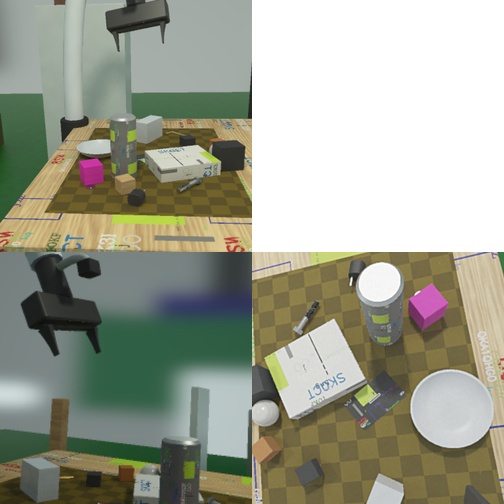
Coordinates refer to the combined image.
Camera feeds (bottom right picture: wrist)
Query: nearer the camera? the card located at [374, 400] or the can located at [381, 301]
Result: can
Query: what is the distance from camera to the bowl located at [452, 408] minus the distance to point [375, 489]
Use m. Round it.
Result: 0.06
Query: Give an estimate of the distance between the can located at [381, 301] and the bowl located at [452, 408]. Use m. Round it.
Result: 0.19
